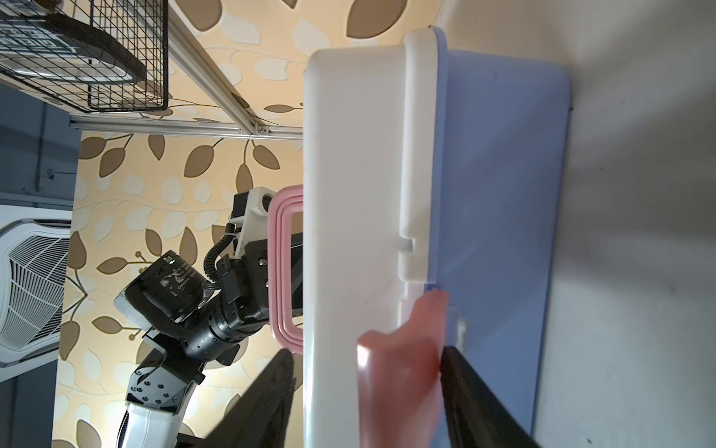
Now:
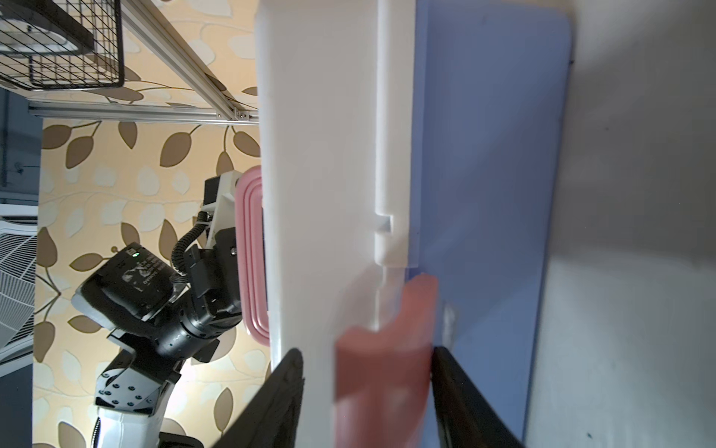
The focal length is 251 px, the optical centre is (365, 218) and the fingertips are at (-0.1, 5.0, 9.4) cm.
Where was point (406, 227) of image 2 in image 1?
[426, 248]
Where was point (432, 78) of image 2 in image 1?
[450, 125]
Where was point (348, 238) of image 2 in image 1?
[375, 256]
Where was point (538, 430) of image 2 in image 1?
[544, 435]
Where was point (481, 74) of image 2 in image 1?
[492, 121]
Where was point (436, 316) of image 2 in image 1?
[447, 325]
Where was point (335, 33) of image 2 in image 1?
[371, 88]
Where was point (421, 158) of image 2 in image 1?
[439, 191]
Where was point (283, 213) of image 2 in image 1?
[322, 235]
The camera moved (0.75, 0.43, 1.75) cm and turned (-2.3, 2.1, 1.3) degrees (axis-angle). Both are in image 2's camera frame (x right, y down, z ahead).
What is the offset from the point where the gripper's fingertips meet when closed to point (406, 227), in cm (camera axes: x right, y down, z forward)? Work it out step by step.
Same point in image 1: (426, 248)
Lens distortion: small
Corrected for the turn = (426, 248) rotated by (2.3, -2.1, -1.3) degrees = (417, 236)
Parallax in x = 417 - 406 = 11 px
Pixels from centre = 417 - 365 = 52 px
Depth = (focal length · move right - pixels from centre · move ahead) / parallax = (251 · 0.75 - 52 · 1.75) / 11 = (188.25 - 91) / 11 = 97.25 / 11 = 8.8 cm
Right of the camera = (x - centre x) · depth / focal length = (406 - 365) · 8.8 / 251 = 1.4 cm
Down from the camera = (y - centre y) · depth / focal length = (227 - 218) · 8.8 / 251 = 0.3 cm
Offset = (right, down, depth) - fingertips = (1.4, 0.3, 8.8) - (-0.1, 5.0, 9.4) = (1.5, -4.7, -0.6) cm
Between the fingers? no
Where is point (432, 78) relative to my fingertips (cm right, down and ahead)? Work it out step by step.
Same point in image 1: (450, 125)
Lens distortion: small
Corrected for the turn = (450, 125) rotated by (2.3, -2.1, -1.3) degrees = (439, 113)
Parallax in y = 113 - 78 = 35 px
Pixels from centre = 113 - 218 = -105 px
Depth = (focal length · move down - pixels from centre · move ahead) / parallax = (251 · 0.43 - (-105) · 1.75) / 35 = (107.93 - (-183.75)) / 35 = 291.68 / 35 = 8.3 cm
Right of the camera ≈ 2.2 cm
Down from the camera ≈ -4.4 cm
Offset = (right, down, depth) - fingertips = (2.2, -4.4, 8.3) - (-0.1, 5.0, 9.4) = (2.3, -9.4, -1.1) cm
Between the fingers? no
